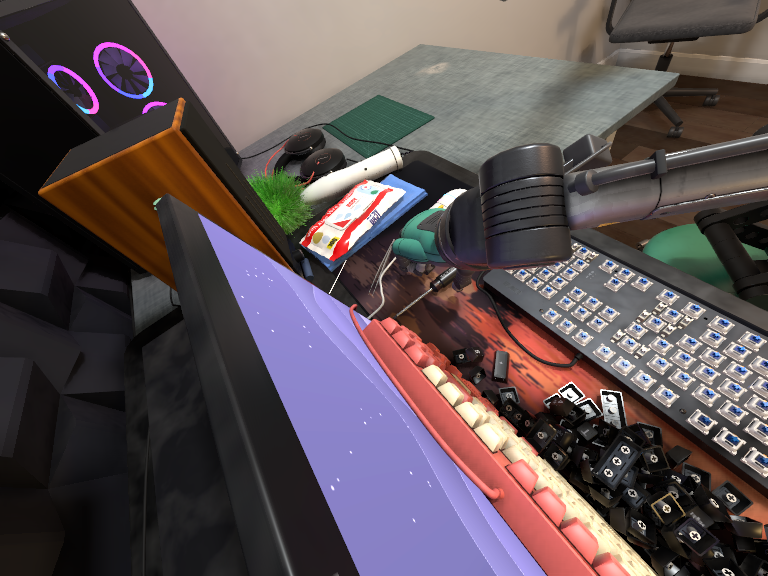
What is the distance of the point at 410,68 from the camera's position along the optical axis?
3.410 feet

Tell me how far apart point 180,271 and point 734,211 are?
108.2cm

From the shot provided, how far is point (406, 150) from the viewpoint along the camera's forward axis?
2.428 ft

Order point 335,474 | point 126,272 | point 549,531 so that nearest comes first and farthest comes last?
point 335,474 → point 549,531 → point 126,272

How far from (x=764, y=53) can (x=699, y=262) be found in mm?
1624

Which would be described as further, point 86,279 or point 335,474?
point 86,279

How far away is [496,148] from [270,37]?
2.695ft

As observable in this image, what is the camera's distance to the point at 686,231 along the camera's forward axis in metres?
0.92

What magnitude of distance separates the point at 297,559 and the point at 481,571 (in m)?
0.09

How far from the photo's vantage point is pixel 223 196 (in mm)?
368

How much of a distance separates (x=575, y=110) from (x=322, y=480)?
0.84 m

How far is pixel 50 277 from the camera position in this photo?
1.776ft

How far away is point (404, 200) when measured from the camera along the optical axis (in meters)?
0.56

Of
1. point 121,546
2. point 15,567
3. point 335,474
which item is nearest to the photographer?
point 335,474

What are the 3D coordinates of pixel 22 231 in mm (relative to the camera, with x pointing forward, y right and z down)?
(587, -710, -111)

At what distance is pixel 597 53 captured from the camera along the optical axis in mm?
1847

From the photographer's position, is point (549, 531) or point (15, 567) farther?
point (15, 567)

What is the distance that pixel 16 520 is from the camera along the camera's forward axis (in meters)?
0.31

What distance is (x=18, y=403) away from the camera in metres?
0.36

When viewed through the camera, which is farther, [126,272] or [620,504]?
[126,272]

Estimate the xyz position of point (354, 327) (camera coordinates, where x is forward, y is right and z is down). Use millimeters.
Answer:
(291, -29, 38)

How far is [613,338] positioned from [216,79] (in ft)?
3.92

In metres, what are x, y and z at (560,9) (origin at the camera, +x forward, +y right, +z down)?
(1.500, 0.884, -1.395)
